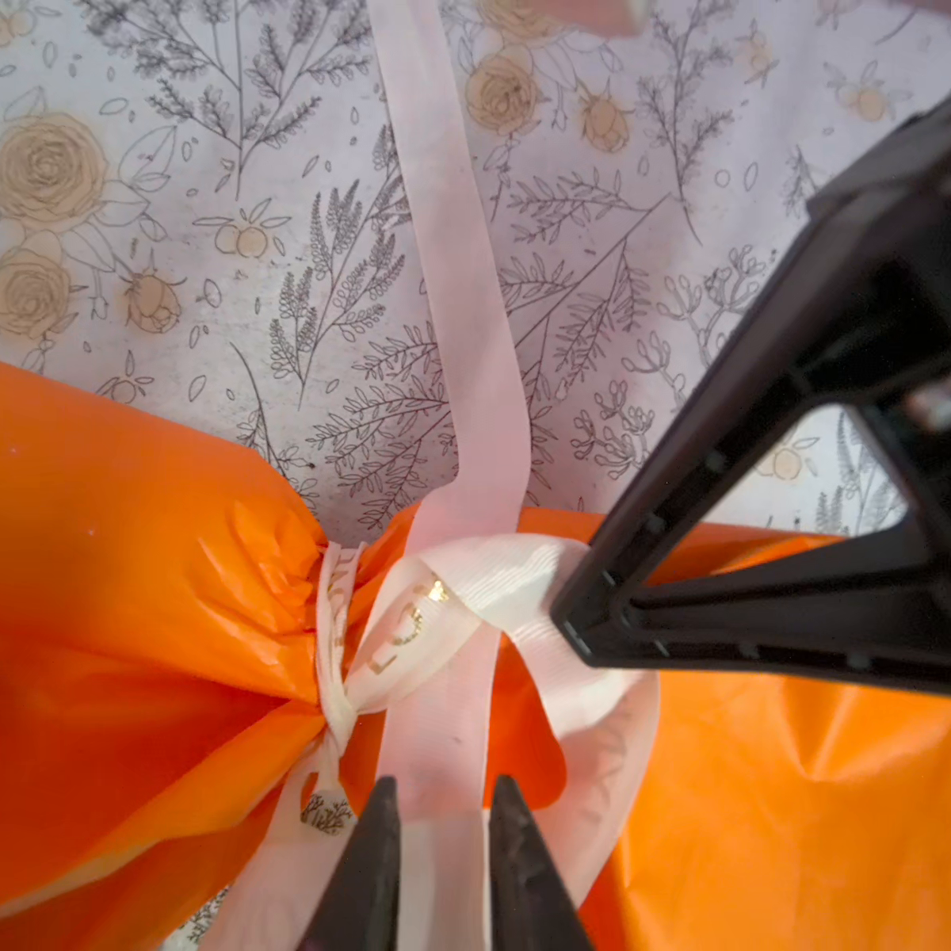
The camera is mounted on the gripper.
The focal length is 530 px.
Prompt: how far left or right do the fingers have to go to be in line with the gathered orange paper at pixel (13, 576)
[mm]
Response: Left: 84 mm.

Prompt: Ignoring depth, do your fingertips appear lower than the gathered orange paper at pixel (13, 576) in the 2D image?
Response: Yes.

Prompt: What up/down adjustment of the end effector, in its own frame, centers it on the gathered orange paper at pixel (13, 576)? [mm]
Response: Up: 28 mm.

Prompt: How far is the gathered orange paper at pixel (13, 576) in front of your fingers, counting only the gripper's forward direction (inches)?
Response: 1.0 in.

